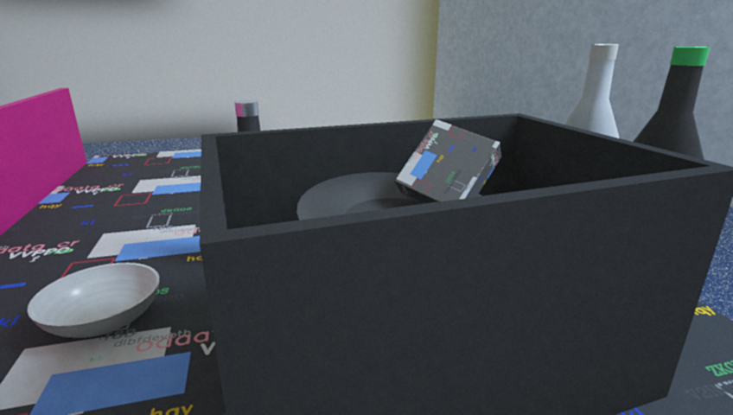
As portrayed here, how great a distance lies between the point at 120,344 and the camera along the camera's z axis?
47.5 cm

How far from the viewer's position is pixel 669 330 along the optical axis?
0.37 metres

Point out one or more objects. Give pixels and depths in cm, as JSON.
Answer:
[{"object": "bowl", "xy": [94, 300], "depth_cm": 54.2}, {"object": "box", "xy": [449, 165], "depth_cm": 41.0}]

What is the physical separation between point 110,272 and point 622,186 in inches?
22.63

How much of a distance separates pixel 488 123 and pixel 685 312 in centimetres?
27.6

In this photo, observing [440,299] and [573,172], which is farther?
[573,172]

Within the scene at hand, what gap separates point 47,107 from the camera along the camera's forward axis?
1012 millimetres

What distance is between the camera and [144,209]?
2.754 ft

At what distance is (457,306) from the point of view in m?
0.28

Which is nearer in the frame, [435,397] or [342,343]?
[342,343]

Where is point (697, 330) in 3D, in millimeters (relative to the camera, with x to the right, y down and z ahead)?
(375, 140, 497)

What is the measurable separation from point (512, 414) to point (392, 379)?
120mm

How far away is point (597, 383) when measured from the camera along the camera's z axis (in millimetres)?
361

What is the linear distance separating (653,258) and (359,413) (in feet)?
0.80

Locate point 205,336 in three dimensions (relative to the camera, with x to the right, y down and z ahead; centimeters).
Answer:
(-18.0, 14.4, 48.7)

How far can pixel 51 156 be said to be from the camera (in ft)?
3.31

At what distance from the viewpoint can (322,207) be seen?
40.0 centimetres

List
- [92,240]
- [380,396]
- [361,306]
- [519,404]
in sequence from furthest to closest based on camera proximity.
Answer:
1. [92,240]
2. [519,404]
3. [380,396]
4. [361,306]
